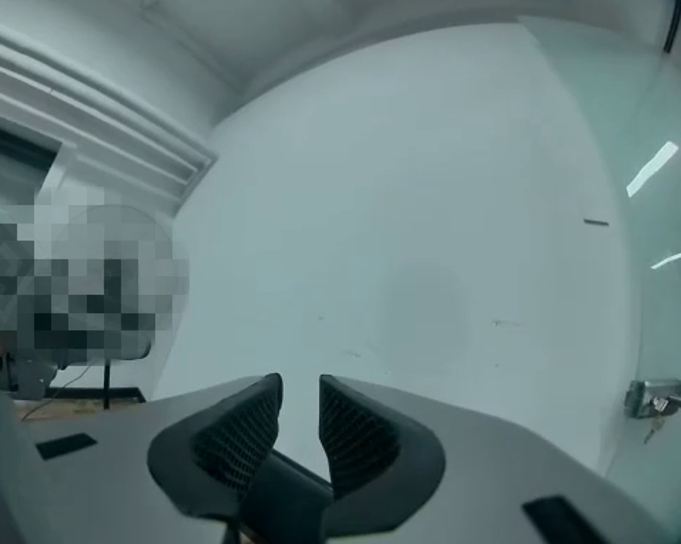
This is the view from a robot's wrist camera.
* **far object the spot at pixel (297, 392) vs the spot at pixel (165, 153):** the spot at pixel (165, 153)
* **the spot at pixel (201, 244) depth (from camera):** 1101 mm
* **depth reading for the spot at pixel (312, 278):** 714 mm
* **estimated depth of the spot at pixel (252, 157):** 1067 mm
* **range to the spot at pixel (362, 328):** 606 mm
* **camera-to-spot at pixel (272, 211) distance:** 880 mm
